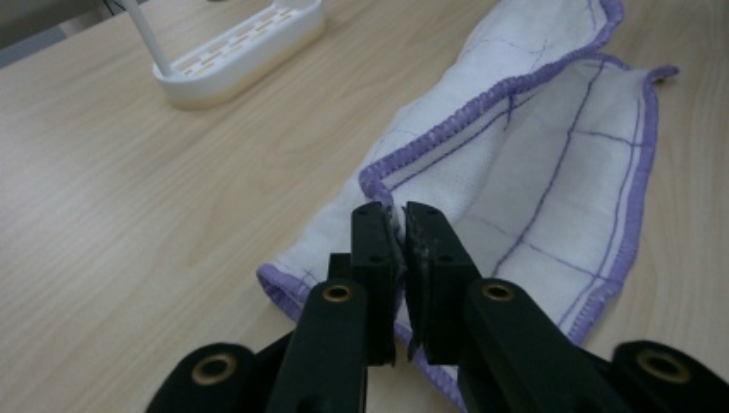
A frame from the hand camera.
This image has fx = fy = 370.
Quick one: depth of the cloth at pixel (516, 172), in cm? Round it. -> 20 cm
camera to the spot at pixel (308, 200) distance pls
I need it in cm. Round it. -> 21 cm
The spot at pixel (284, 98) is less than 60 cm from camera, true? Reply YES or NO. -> YES
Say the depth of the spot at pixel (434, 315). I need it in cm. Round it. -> 8 cm
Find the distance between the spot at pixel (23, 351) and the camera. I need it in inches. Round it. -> 7 in
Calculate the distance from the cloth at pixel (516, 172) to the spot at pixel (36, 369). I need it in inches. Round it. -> 10 in
